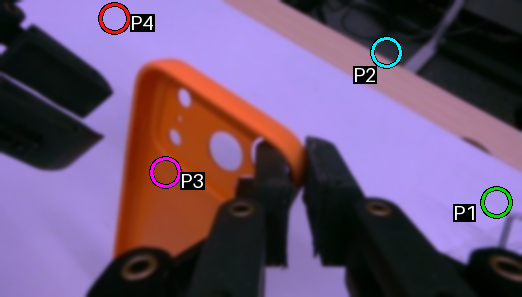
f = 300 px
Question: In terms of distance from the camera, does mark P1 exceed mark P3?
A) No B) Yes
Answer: B)

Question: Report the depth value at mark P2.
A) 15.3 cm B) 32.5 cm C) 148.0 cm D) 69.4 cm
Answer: C)

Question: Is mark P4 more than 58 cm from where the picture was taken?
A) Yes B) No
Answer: B)

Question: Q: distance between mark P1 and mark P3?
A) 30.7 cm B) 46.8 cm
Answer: A)

